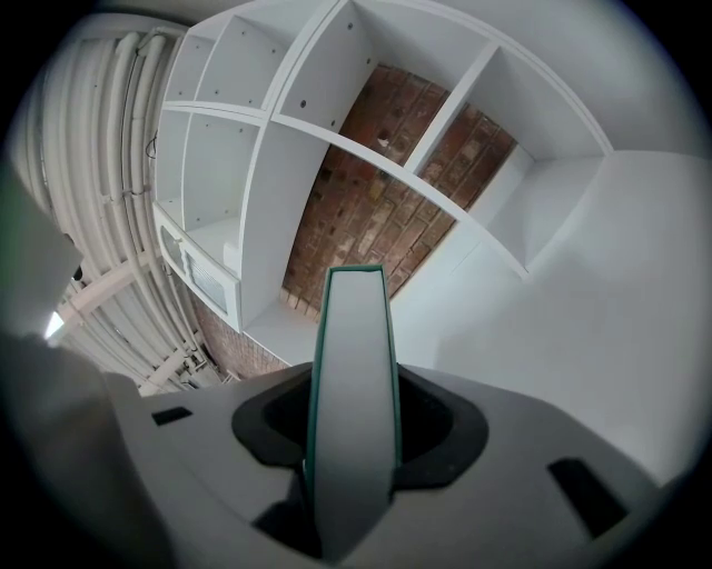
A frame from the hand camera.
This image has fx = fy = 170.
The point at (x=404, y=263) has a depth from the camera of 58.9 centimeters.
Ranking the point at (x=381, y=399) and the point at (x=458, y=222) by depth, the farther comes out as the point at (x=458, y=222).
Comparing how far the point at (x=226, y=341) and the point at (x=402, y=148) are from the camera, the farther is the point at (x=226, y=341).
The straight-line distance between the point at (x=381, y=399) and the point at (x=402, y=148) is 57.4 centimeters.
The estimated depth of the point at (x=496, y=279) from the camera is 29.2 centimeters.
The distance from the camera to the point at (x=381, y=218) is 53.4 centimeters.
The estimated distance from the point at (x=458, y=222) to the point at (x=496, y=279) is 19.5 centimeters.
